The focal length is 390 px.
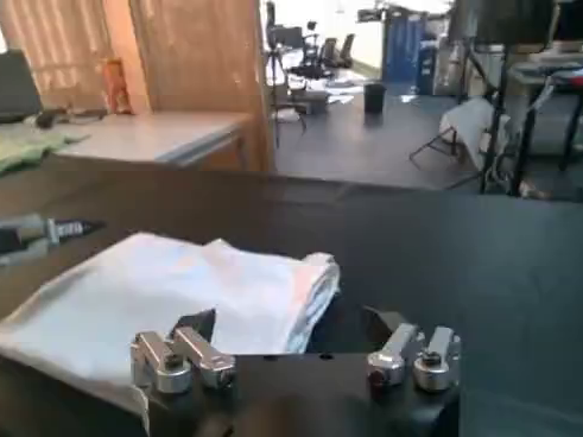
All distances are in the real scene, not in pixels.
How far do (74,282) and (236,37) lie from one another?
54.94 inches

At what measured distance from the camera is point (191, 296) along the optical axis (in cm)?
40.7

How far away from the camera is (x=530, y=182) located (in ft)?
9.115

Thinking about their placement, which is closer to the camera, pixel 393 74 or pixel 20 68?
pixel 20 68

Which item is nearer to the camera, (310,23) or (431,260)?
(431,260)

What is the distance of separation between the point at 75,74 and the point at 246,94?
0.940 metres

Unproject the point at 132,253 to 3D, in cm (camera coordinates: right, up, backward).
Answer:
(-20.5, -4.5, -49.4)

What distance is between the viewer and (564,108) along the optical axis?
141.17 inches

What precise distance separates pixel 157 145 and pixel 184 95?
2.321 feet

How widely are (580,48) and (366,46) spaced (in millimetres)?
4004

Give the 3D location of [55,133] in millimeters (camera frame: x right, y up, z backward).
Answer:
(-789, 283, -1271)

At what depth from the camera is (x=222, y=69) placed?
1.636m

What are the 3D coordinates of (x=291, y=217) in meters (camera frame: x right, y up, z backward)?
(-0.001, 0.001, -0.607)

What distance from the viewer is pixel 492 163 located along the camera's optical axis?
2297 millimetres

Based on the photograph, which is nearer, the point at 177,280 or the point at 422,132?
the point at 177,280

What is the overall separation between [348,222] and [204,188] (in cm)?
30.8

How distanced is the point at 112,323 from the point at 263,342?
0.154 metres

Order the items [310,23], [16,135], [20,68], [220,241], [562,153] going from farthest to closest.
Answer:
1. [310,23]
2. [562,153]
3. [20,68]
4. [16,135]
5. [220,241]

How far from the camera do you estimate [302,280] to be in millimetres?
405

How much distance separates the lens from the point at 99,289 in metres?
0.421

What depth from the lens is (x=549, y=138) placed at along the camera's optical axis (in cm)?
360.6

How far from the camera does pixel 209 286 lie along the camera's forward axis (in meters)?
0.422

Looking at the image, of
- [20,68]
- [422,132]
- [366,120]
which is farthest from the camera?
[366,120]
